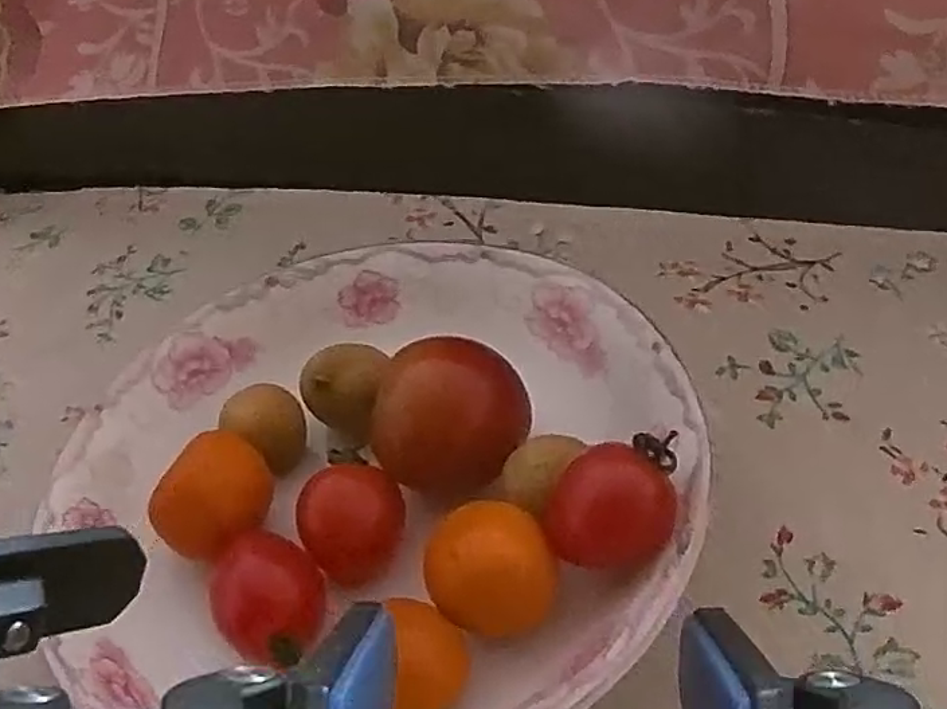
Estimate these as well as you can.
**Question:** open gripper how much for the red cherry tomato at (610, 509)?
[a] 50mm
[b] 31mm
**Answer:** [b] 31mm

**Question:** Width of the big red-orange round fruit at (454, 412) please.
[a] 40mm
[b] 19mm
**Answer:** [a] 40mm

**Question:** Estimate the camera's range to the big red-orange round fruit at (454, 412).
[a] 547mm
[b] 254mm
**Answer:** [b] 254mm

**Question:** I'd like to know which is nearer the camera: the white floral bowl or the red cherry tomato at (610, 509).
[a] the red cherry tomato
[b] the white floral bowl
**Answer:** [a] the red cherry tomato

